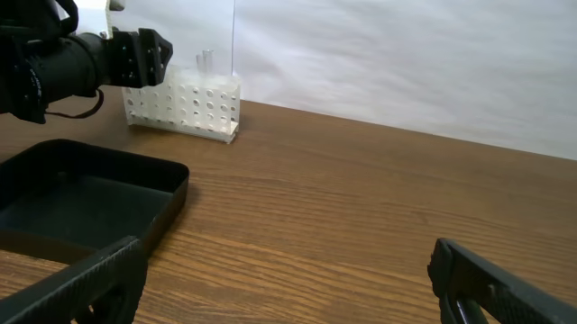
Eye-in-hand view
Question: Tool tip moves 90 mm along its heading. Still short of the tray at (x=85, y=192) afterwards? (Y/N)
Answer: Y

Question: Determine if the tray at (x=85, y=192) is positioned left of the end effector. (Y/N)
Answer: Y

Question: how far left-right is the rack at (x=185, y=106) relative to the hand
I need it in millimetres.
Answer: left: 168 mm

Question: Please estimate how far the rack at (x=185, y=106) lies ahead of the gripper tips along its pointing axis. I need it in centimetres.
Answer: 37.9 cm

